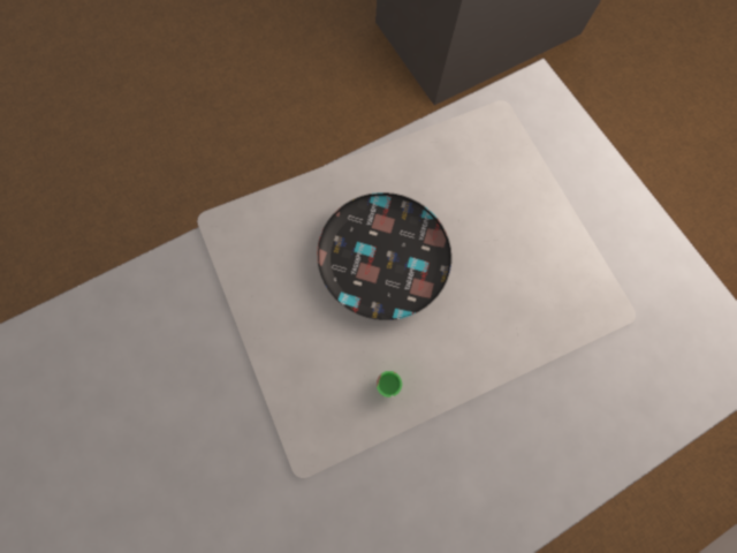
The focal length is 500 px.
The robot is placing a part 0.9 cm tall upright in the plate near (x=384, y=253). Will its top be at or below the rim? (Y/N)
Y
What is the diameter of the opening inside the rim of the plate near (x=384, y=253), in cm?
20.6 cm
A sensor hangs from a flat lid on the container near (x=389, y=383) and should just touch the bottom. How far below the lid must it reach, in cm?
1.9 cm
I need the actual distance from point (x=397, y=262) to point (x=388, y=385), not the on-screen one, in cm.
19.0 cm
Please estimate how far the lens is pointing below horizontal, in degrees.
73°
